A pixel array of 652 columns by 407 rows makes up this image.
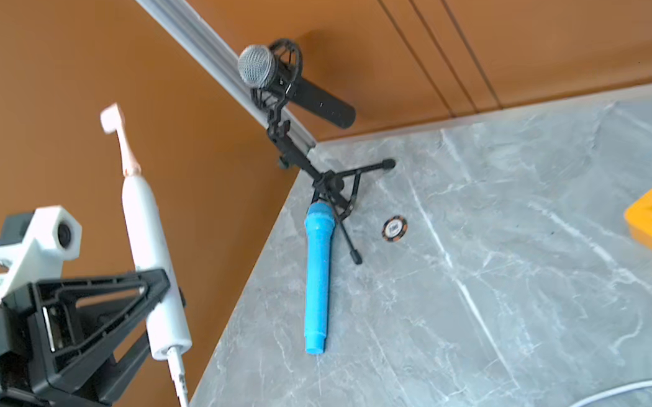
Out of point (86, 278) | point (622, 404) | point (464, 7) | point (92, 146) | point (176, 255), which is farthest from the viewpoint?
point (176, 255)

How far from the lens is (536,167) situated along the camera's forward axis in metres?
0.530

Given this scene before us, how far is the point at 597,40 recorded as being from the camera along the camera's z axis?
0.509m

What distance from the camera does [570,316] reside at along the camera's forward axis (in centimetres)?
41.9

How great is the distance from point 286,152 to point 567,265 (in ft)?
1.159

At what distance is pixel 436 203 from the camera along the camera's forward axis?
1.951 ft

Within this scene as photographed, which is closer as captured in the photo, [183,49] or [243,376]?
[243,376]

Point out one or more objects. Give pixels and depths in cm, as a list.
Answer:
- blue cylinder (317, 273): 62.0 cm
- round chip (394, 227): 61.8 cm
- white electric toothbrush (146, 241): 27.7 cm

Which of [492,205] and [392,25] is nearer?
[492,205]

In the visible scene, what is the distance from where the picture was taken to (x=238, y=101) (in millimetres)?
827

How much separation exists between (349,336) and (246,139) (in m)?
0.446

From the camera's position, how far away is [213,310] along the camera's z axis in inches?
30.94

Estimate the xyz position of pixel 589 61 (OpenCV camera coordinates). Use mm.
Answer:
(303, -153, 534)

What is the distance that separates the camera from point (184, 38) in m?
0.736

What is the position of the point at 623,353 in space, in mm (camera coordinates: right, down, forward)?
(250, 121, 380)

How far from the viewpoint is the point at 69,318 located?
234 mm

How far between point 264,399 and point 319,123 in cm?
49.1

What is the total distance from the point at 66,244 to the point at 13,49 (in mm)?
438
